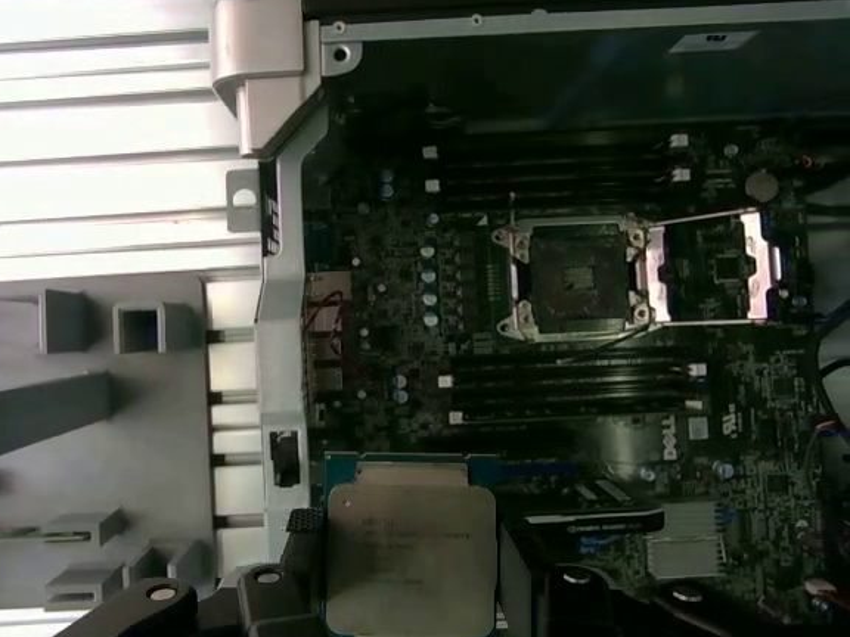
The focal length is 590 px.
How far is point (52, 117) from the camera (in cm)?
38.6
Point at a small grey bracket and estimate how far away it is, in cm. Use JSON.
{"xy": [245, 220], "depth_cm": 22.6}
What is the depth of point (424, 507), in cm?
14.8
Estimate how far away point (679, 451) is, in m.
0.353
